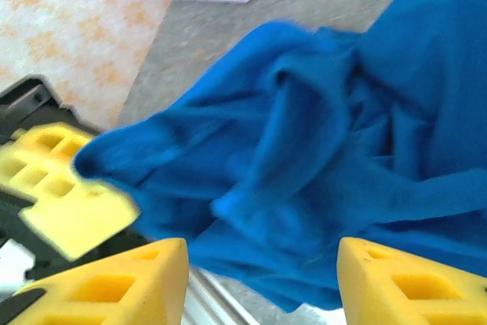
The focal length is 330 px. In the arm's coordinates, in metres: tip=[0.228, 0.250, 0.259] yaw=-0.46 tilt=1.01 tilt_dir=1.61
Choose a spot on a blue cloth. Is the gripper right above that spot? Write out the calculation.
Blue cloth: pixel (382, 135)
Where the gripper would land: (441, 259)
Error right in the picture ≈ -0.021 m
Error up in the picture ≈ 0.103 m
Picture right, in the arm's axes = (cos(yaw), sin(yaw)) = (cos(-0.46), sin(-0.46)) = (0.896, -0.444)
Picture up, in the arm's axes = (-sin(yaw), cos(yaw)) = (0.444, 0.896)
Move = error right · picture right + error up · picture up = -0.021 · (0.896, -0.444) + 0.103 · (0.444, 0.896) = (0.027, 0.102) m
Target = tip + move = (0.228, 0.250) + (0.027, 0.102) = (0.255, 0.352) m
Distance to move = √(0.027² + 0.102²) = 0.106 m
Lined up (within 0.02 m)? 0.106 ≥ 0.02, so no
